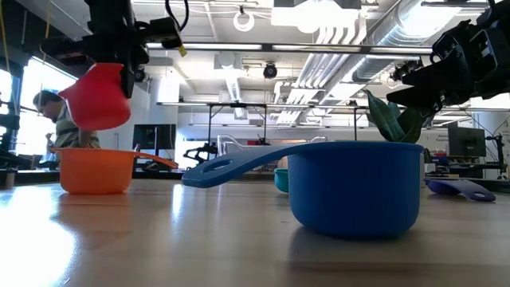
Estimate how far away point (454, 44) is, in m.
0.390
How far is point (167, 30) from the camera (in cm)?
35.9
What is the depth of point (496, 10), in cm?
38.5
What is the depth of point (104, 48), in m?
0.358
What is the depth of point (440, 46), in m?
0.416
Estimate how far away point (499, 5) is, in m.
0.382
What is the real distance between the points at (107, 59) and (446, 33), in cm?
49.4
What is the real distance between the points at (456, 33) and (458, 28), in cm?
0.9
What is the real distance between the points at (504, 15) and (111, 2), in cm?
56.2
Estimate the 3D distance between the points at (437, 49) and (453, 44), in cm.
3.2
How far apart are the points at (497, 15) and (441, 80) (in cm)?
15.3
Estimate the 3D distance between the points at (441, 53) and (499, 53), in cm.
12.5
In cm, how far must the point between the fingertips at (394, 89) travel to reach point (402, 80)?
3.2
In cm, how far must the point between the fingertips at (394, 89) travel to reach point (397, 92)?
3.4
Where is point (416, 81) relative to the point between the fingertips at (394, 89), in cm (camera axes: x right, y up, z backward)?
1.1, 0.3, 3.9
